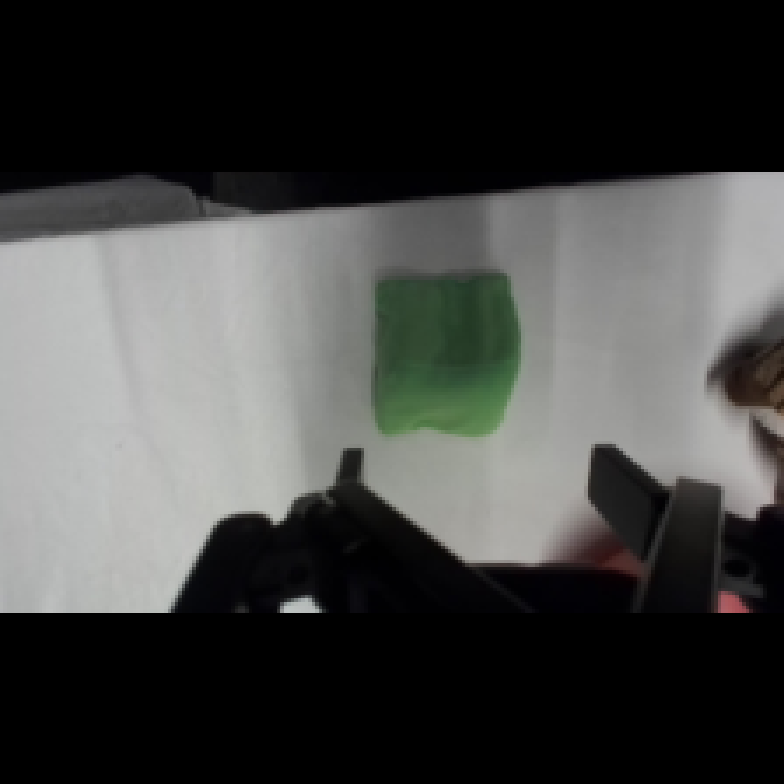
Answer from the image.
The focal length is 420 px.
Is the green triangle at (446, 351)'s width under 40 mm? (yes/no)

No

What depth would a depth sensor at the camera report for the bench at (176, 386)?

272 mm

